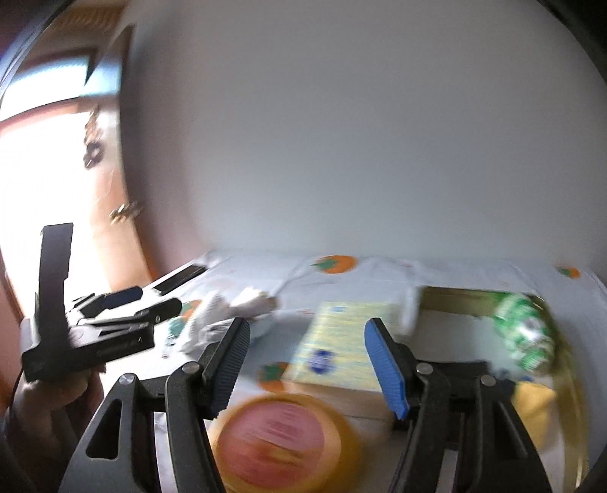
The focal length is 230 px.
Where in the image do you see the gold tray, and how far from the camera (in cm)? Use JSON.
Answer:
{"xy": [455, 294], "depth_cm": 26.3}

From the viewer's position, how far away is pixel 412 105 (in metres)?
0.347

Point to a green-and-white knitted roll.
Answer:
[525, 333]

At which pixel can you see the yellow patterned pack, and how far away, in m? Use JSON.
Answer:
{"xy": [341, 341], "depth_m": 0.211}

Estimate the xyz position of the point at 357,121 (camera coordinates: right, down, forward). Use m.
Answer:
(0.105, -0.285, 0.407)

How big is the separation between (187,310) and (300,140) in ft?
1.399

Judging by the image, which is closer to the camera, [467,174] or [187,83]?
[467,174]

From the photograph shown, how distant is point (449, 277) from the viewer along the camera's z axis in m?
0.388

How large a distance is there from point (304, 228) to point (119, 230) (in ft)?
2.567

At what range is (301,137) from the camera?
46.7 centimetres

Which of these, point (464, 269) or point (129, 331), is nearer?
point (129, 331)

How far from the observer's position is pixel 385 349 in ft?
0.295

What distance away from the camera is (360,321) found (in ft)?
0.767

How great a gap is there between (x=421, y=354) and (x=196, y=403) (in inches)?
9.66

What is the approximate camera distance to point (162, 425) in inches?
6.57

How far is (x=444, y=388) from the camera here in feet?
0.198

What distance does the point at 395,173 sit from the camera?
16.66 inches

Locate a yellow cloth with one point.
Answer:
(535,405)

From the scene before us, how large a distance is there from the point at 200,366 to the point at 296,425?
10.4 cm

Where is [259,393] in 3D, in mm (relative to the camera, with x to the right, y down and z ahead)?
(-51, 145, 222)

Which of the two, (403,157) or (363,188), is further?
(363,188)
